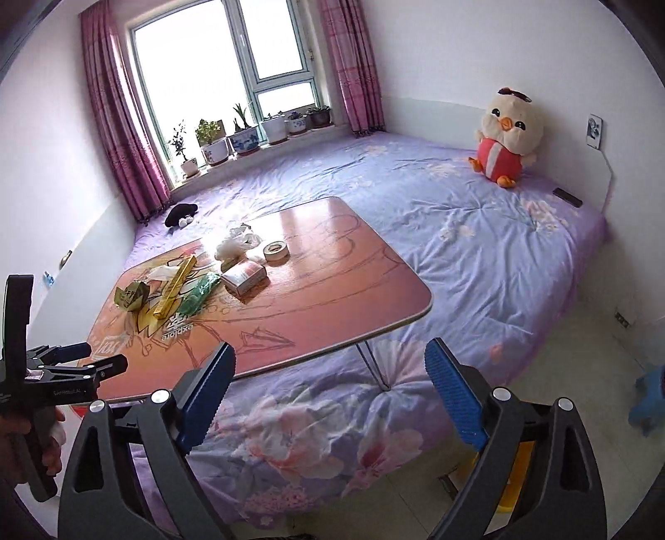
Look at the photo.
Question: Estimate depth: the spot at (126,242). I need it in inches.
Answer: The spot at (126,242) has a depth from the camera of 45.7 inches.

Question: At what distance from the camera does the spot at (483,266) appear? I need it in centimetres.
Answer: The spot at (483,266) has a depth from the camera of 61.7 centimetres.

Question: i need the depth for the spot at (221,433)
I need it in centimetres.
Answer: From where the picture was taken, the spot at (221,433) is about 38.8 centimetres away.

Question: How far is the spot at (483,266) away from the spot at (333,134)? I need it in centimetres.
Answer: Going straight from the spot at (483,266) to the spot at (333,134) covers 173.7 centimetres.

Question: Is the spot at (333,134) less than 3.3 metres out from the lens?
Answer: Yep

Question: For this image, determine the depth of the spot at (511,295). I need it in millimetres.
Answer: The spot at (511,295) sits 517 millimetres from the camera.

